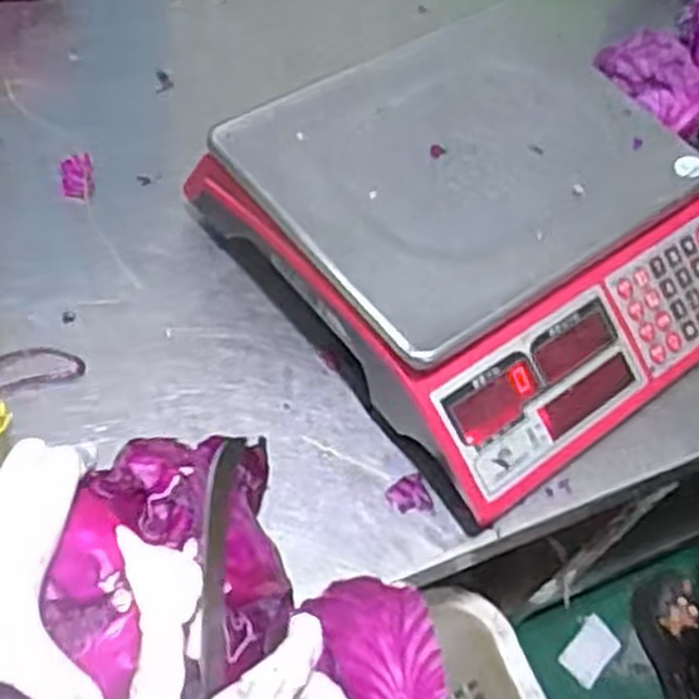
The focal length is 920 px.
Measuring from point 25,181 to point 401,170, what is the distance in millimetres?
289

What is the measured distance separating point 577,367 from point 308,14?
1.483ft

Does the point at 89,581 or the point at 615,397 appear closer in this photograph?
the point at 89,581

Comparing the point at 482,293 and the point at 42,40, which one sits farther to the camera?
the point at 42,40

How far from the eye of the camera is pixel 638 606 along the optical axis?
1.348m

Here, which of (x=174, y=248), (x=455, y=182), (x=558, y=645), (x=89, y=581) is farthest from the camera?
(x=558, y=645)

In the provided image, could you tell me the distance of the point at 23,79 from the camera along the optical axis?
2.459 feet

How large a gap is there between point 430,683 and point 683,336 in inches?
11.77

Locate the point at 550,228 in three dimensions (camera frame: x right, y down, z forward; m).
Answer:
(0.130, -0.078, 0.602)

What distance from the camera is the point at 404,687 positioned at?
551 mm

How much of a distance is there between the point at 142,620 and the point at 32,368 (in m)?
0.270

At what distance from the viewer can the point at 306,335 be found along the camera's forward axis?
2.210 ft

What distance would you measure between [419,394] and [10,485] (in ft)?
0.810

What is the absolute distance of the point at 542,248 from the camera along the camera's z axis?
591 mm

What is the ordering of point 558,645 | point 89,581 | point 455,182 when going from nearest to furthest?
point 89,581
point 455,182
point 558,645

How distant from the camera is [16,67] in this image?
2.501ft

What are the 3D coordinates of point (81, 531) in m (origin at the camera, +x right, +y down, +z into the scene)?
(-0.123, 0.083, 0.414)

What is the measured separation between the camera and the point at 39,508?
1.319 ft

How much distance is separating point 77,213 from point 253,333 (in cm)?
16.6

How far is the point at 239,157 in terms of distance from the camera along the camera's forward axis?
23.66 inches

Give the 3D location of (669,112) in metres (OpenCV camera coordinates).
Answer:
(0.259, -0.192, 0.757)

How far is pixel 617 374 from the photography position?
0.623m
